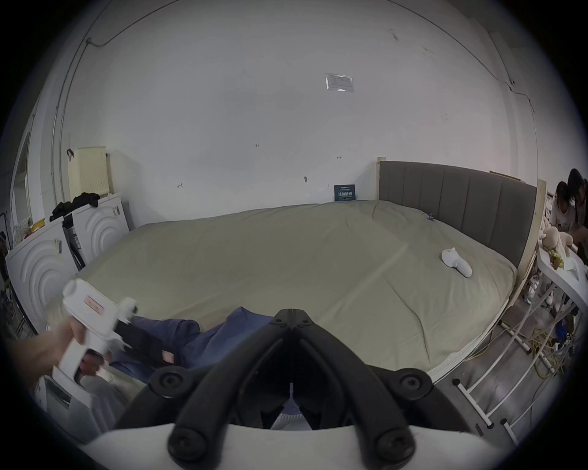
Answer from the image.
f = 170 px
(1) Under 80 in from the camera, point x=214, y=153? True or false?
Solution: true
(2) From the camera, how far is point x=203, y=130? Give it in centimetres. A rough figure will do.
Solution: 102 cm
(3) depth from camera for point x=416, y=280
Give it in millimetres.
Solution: 382 mm
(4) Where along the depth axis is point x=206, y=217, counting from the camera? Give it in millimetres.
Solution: 1252 mm
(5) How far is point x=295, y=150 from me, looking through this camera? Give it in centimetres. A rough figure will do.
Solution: 117 cm
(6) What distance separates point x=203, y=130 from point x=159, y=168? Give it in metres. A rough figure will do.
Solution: 0.48 m
